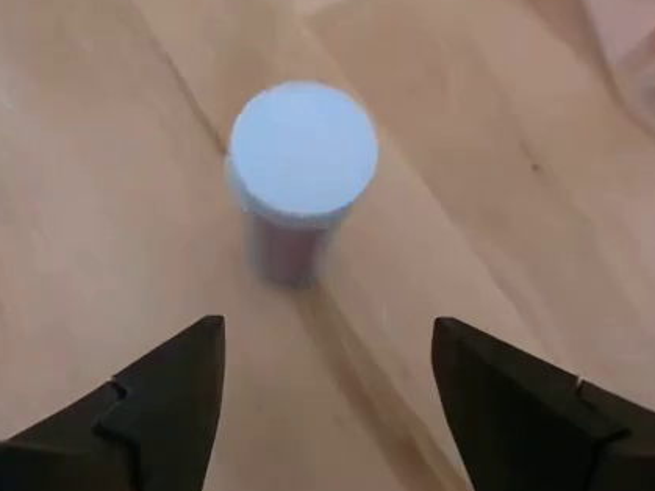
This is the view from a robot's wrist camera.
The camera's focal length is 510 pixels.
distance camera to the round white cap: 8.8 centimeters.
in-hand camera vertical offset from the tool axis to the round white cap: Up: 4.1 centimeters.
